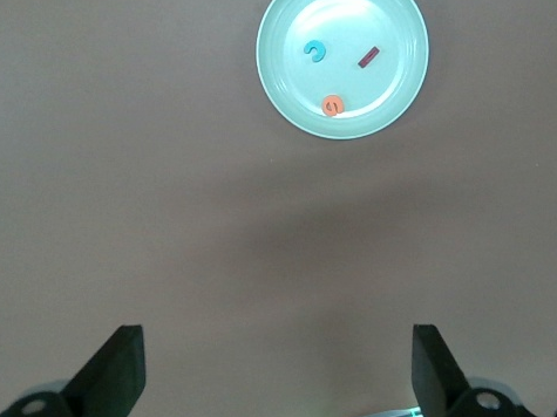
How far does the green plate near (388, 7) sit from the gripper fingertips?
Roughly 44.4 centimeters.
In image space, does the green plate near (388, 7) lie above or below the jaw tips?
Above.
